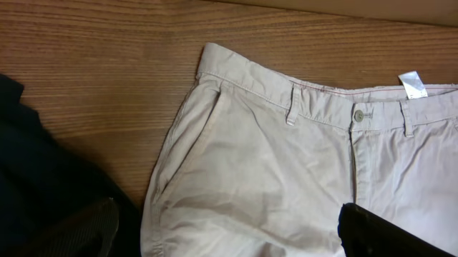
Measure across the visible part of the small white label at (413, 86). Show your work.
Real size ≈ 4.2 cm
Edge pixels: (407, 73), (418, 97)
Size in pixels = √((418 - 407)² + (97 - 73)²) = 26 px
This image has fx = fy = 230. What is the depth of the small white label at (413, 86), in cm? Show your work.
Depth = focal length × real size / size in pixels = 230 × 4.2 / 26 = 37.2 cm
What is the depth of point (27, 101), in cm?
24.9
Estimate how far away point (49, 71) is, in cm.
25.5
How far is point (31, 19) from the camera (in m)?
0.255
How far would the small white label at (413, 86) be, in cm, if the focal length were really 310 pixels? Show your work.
Depth = focal length × real size / size in pixels = 310 × 4.2 / 26 = 50.1 cm
